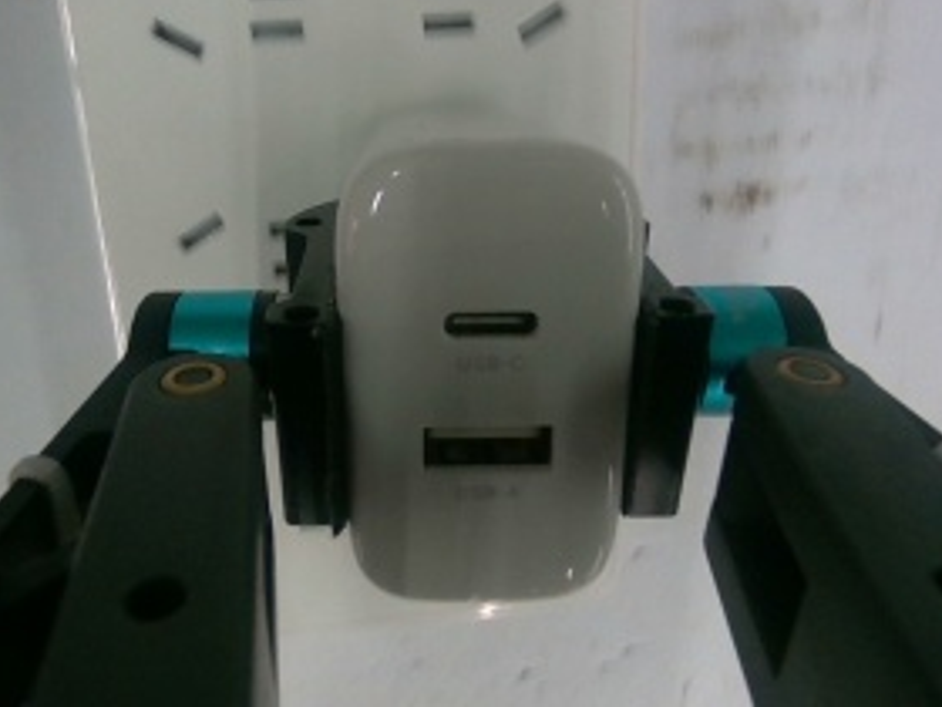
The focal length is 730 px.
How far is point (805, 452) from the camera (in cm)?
6.1
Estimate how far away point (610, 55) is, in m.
0.11
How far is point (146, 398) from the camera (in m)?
0.07
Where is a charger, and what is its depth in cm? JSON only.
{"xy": [486, 227], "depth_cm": 7.7}
